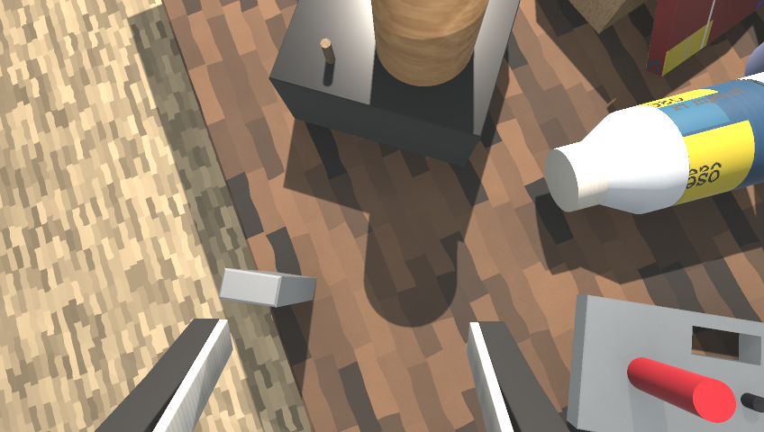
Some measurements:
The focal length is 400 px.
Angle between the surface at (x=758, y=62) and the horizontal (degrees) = 82 deg
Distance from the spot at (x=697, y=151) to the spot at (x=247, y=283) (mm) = 183 millimeters
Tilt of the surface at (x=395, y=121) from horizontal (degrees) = 90 deg
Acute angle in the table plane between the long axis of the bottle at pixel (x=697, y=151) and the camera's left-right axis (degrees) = 15 deg
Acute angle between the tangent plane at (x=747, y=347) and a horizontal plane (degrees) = 90 deg
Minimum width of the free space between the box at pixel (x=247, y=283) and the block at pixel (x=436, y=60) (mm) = 79 millimeters
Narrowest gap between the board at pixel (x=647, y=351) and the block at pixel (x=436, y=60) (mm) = 85 millimeters
